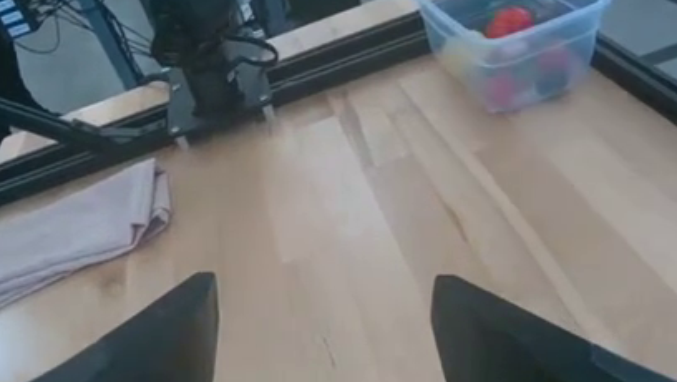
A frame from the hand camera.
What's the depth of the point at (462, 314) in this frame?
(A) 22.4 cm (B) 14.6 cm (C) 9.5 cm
C
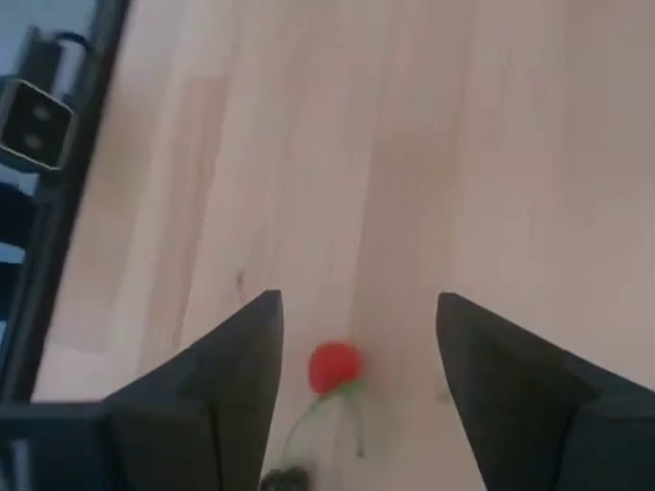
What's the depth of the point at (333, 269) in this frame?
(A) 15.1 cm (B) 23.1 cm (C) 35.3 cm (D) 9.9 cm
B
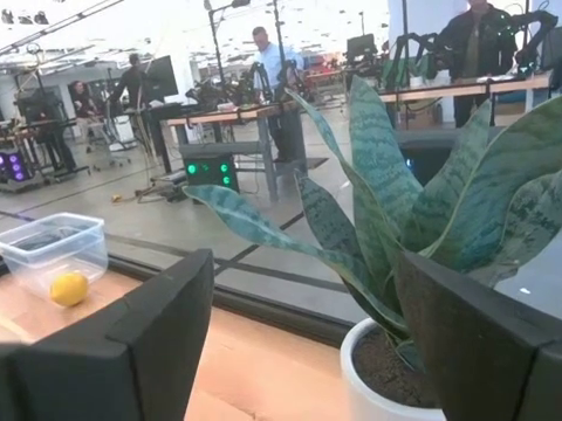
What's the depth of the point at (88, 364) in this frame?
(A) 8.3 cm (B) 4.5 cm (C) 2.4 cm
B
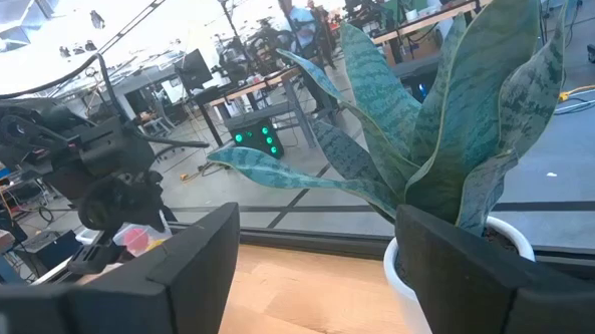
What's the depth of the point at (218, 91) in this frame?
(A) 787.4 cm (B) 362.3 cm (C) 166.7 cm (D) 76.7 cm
B
